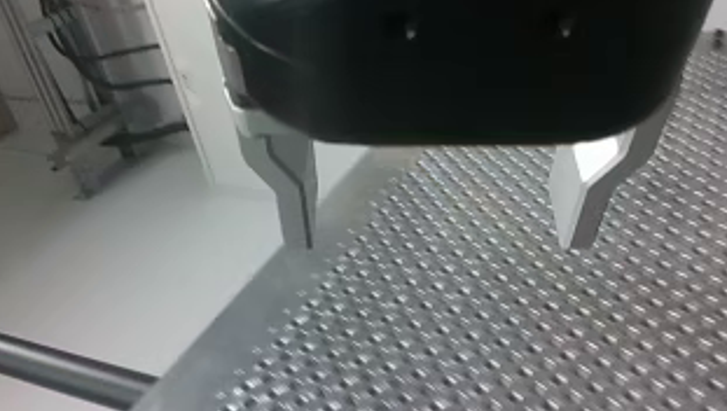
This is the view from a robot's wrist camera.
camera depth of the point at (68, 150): 2.16 metres
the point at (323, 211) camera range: 0.59 metres
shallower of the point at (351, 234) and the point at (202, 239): The point at (351, 234)
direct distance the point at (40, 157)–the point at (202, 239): 0.99 metres
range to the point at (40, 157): 2.54 metres
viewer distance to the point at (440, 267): 0.50 metres
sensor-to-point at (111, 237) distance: 2.00 metres
